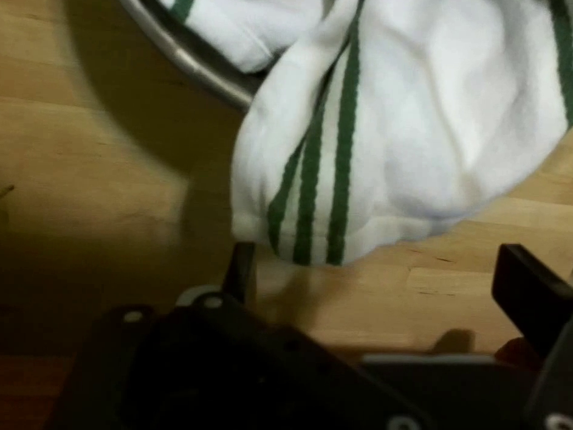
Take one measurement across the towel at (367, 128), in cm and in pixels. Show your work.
Real span ~ 12.3 cm
Endpoints: (240, 128), (569, 128)
Span in pixels = 569 - 240 = 329 px
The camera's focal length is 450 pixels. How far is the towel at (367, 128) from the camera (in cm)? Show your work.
Depth = focal length * real span / span in pixels = 450 * 12.3 / 329 = 16.8 cm
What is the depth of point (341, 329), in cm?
40.3
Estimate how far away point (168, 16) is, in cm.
15.6
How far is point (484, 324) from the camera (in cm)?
42.1
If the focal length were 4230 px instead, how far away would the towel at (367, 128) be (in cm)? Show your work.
Depth = focal length * real span / span in pixels = 4230 * 12.3 / 329 = 158.1 cm
